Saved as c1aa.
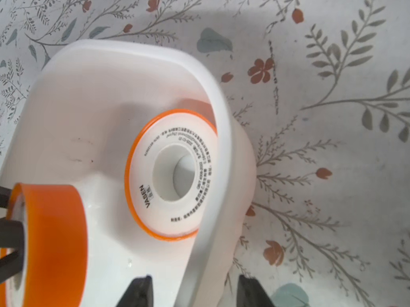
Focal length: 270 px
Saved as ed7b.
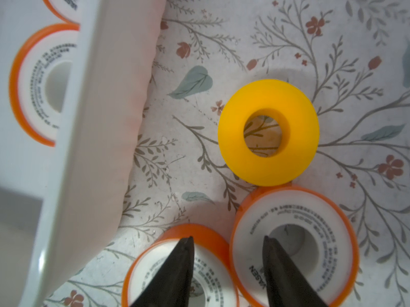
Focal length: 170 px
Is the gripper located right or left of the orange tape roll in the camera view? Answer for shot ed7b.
left
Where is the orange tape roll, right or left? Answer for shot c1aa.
left
